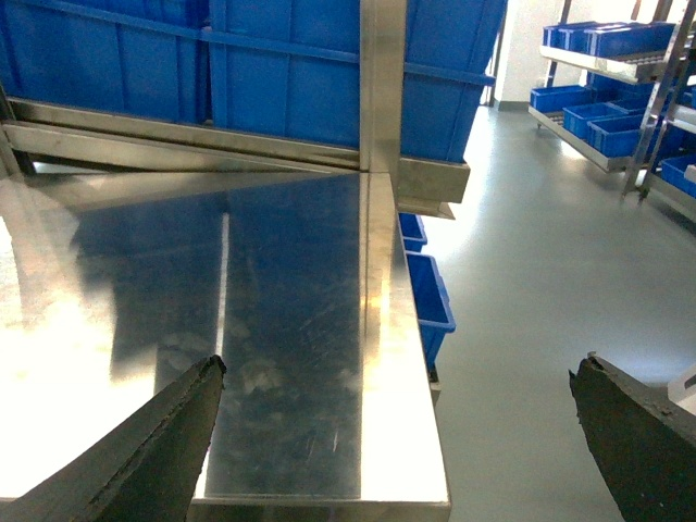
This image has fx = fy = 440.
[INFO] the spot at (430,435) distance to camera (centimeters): 27
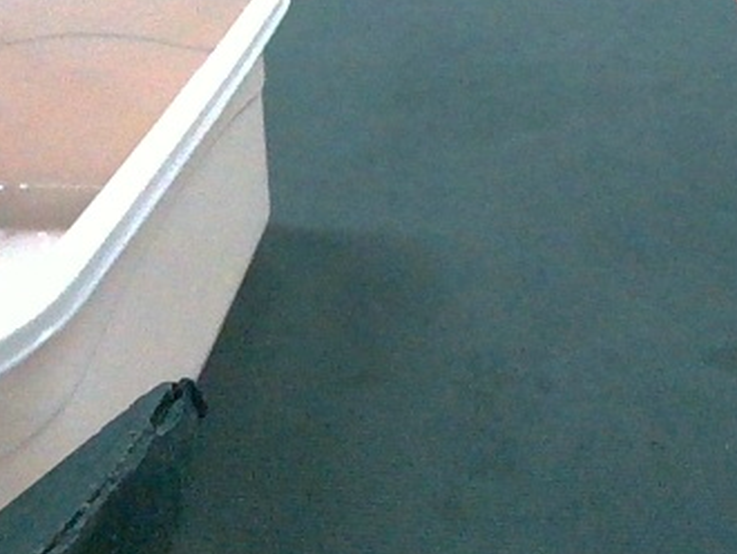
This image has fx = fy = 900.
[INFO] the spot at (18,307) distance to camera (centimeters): 23
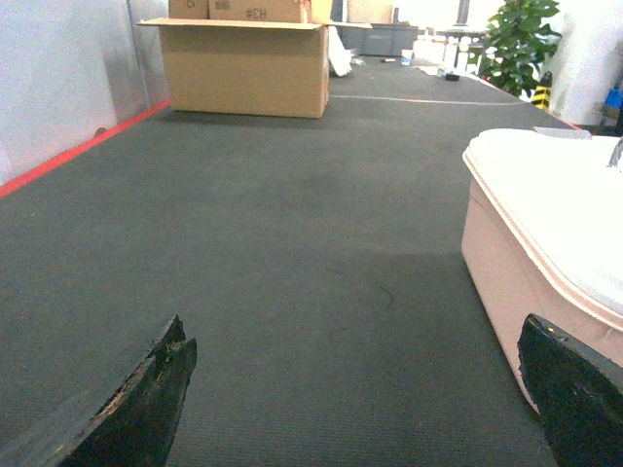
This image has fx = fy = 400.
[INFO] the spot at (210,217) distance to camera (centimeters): 61
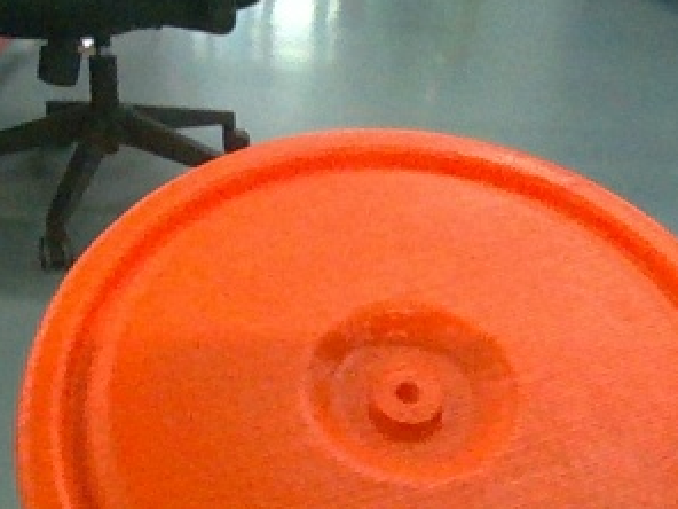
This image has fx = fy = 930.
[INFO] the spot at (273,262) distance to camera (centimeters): 6
